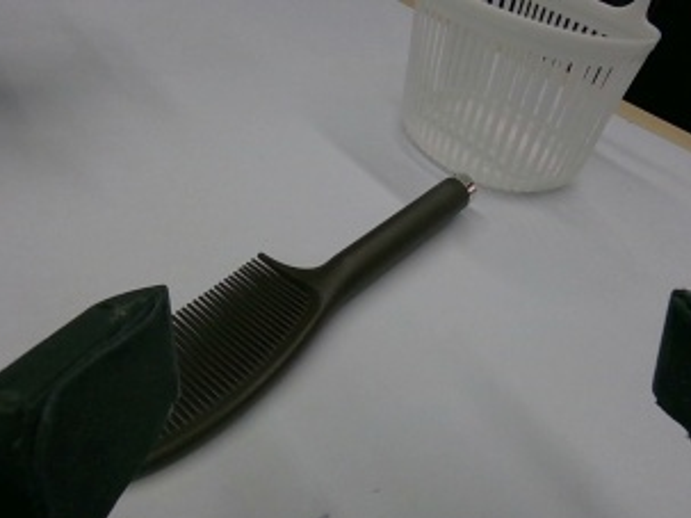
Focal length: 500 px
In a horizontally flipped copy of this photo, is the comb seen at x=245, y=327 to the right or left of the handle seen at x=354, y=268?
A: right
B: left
A

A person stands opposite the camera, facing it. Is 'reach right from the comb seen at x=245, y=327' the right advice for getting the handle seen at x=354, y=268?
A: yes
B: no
B

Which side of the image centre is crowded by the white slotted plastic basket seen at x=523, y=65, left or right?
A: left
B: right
B

